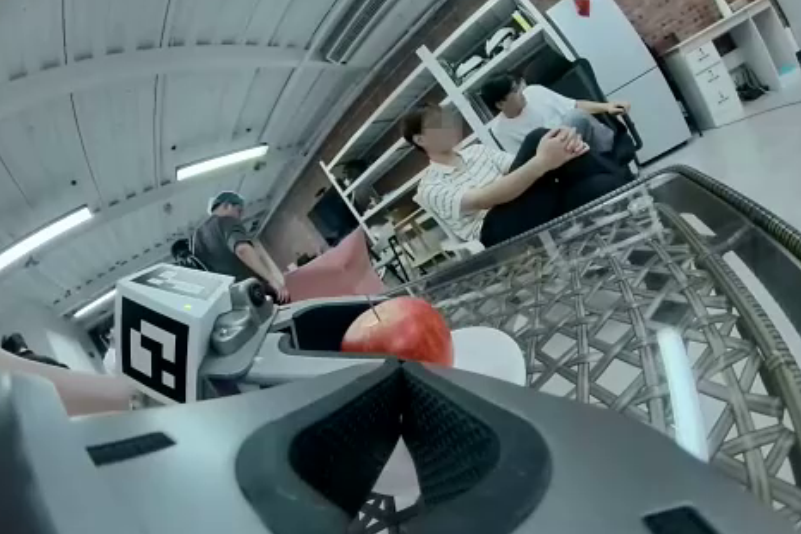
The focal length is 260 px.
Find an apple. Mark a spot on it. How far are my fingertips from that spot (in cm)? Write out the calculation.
Where the fingertips would meet: pixel (385, 354), depth ≈ 10.7 cm
Apple: pixel (403, 328), depth ≈ 15.7 cm
Forward = object depth − fingertip depth = 15.7 − 10.7 = 5.0 cm
Right of the fingertips ≈ 0.8 cm
Down from the fingertips ≈ 0.7 cm
Distance = √(forward² + right² + down²) = √(5.0² + 0.8² + 0.7²) = 5.1 cm
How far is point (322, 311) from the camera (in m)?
0.216
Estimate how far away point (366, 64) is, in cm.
284.7
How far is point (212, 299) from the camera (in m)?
0.141
